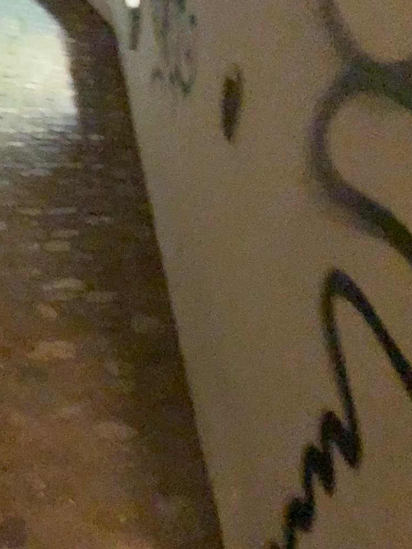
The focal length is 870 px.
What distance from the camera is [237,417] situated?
162cm

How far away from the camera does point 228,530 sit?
1587 mm

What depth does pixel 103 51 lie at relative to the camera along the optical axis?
14.3ft

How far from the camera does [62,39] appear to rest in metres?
4.53

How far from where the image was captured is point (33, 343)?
6.81 ft

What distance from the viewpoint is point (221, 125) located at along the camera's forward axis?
186 cm

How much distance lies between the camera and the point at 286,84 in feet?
4.36

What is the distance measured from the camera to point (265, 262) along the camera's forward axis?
144cm

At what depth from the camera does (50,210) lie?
2745mm

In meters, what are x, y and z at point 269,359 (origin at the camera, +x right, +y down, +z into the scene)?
(0.10, 0.14, 1.39)

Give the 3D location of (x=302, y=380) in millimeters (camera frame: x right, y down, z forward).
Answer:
(129, 143, 1168)

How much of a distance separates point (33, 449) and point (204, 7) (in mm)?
1150

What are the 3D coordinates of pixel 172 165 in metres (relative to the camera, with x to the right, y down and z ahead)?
(-0.10, -0.33, 2.60)
